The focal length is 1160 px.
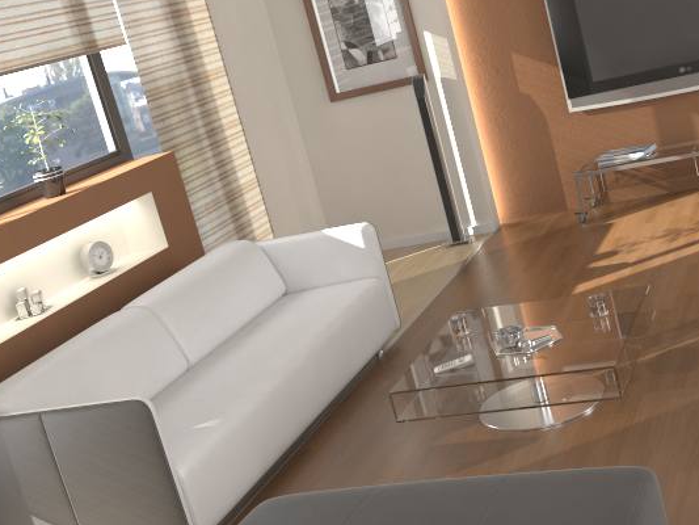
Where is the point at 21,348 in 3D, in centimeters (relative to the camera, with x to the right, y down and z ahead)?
(-145, 38, 528)

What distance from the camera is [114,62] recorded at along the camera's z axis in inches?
269

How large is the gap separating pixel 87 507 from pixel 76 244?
2137 mm

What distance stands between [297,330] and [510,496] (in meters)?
2.30

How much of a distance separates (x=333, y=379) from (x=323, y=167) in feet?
10.6

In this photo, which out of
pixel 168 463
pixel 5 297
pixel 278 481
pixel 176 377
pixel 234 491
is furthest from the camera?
pixel 5 297

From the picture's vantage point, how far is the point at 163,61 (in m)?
6.81

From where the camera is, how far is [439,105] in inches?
309

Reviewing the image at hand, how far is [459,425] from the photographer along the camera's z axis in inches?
188

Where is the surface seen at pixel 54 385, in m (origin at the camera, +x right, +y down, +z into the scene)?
(-1.14, 0.48, 4.60)

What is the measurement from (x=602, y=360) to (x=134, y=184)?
2.99 meters

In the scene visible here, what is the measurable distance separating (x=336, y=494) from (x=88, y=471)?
42.4 inches

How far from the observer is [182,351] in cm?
532

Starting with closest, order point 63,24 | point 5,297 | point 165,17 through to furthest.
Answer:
point 5,297 → point 63,24 → point 165,17

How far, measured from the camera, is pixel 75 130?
6.42 meters

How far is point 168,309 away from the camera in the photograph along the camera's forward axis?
17.6 ft

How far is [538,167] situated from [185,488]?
4.48 meters

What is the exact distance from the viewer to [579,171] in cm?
744

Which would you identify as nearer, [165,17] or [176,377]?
[176,377]

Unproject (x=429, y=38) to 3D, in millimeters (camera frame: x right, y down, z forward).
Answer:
(534, -1491, 7726)

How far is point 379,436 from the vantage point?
4917 millimetres

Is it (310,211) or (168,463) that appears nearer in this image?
(168,463)

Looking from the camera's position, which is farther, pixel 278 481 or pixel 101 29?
pixel 101 29
